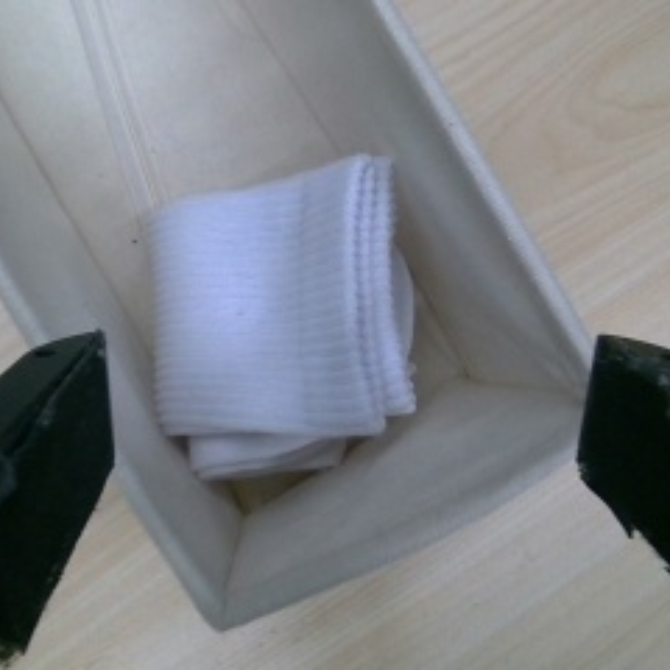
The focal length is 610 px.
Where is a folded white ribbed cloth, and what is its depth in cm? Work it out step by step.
Position in the image: (280, 314)
Edge pixels: (266, 185), (298, 468)
Size in pixels = √((298 - 266)² + (468 - 185)²) = 285 px
Physical size ≈ 8.5 cm
Depth = focal length × physical size / size in pixels = 610 × 8.5 / 285 = 18.2 cm
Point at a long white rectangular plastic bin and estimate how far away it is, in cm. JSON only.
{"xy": [503, 291], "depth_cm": 14.9}
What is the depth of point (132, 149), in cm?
22.7
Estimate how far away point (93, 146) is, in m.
0.227
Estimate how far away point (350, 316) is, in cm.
15.6
